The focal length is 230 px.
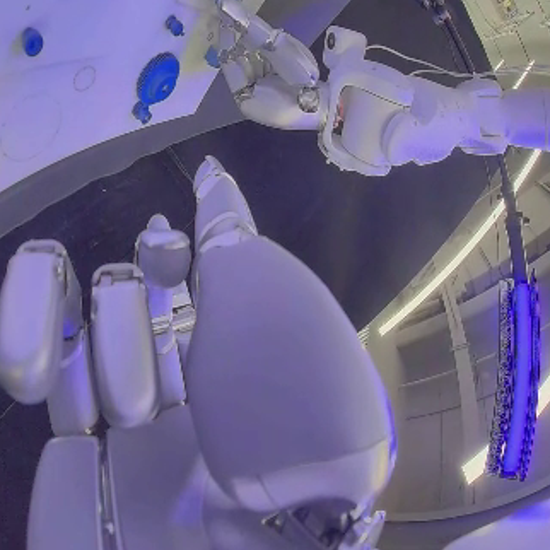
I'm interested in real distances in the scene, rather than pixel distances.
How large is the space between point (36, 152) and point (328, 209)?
105.7 cm

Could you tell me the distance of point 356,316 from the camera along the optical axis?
1.212 metres

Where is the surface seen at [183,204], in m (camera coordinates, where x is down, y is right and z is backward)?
(-0.250, -0.393, -0.929)

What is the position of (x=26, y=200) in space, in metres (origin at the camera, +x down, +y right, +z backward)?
(-0.067, -0.275, -0.152)

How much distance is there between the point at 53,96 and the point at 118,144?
0.149 m

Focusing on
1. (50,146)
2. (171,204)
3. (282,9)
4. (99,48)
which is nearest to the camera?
(99,48)

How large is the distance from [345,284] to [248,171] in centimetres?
65.1

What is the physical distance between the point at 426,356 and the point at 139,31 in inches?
130.37

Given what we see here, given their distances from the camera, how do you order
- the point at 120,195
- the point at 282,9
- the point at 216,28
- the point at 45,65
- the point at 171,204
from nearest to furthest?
the point at 45,65 < the point at 216,28 < the point at 282,9 < the point at 120,195 < the point at 171,204

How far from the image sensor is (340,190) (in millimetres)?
1031

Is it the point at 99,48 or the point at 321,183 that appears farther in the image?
the point at 321,183

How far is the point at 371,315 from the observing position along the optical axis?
47.59 inches

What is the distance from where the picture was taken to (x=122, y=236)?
0.686m

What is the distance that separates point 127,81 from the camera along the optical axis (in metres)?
0.177

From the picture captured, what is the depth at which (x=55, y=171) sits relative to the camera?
171 millimetres

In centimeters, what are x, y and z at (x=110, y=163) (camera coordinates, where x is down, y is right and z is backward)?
(-13.5, -23.9, -26.5)

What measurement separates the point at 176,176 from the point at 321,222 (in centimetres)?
69.8

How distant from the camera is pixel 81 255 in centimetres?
56.1

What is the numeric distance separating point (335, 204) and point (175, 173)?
0.754 meters

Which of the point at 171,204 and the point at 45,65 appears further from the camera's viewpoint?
the point at 171,204

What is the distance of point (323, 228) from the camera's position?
1082 millimetres

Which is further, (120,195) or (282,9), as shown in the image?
(120,195)

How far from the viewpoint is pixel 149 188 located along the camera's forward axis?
824 mm
